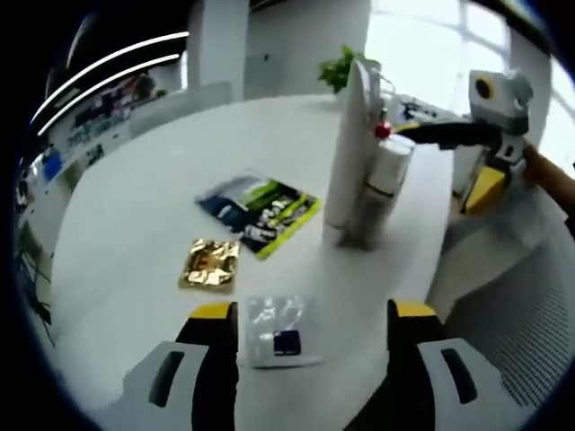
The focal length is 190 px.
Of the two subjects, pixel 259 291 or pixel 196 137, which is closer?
pixel 259 291

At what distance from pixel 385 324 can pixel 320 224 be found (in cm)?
14.0

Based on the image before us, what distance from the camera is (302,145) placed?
0.416 m

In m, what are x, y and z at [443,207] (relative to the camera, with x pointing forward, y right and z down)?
(0.289, 0.257, -0.024)

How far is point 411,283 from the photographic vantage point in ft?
0.591

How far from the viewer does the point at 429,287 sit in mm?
175

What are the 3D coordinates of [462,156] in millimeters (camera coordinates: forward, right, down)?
(1480, 1714, -705)

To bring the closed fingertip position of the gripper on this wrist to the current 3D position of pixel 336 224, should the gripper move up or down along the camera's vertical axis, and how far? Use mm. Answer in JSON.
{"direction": "up", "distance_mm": 47}

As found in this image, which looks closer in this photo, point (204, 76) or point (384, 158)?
point (384, 158)

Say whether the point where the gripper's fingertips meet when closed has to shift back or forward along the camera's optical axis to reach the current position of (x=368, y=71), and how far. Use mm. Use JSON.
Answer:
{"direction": "back", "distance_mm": 28}

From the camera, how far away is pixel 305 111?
27.99 inches

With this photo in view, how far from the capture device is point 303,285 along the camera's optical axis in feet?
0.575

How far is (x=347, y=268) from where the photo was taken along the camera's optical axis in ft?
0.631

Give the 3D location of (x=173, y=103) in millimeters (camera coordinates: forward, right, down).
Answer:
(789, -809, -717)

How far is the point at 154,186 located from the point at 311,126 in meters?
0.468

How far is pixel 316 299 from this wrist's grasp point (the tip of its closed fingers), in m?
0.049

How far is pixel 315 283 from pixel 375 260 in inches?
2.92

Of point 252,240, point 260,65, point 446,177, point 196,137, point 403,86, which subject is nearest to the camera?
point 252,240

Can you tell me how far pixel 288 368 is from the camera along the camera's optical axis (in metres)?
0.118

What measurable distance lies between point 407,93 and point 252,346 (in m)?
2.492

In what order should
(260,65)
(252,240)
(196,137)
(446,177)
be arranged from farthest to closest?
(260,65) → (196,137) → (446,177) → (252,240)

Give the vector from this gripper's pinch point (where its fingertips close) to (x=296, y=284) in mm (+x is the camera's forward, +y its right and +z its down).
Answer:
(52, -7, 10)

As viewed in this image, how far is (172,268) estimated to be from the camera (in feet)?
0.557

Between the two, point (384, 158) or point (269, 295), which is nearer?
point (384, 158)

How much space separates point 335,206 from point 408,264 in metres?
0.116

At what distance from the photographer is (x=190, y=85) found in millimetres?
1785

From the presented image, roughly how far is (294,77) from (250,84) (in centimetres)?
87.1
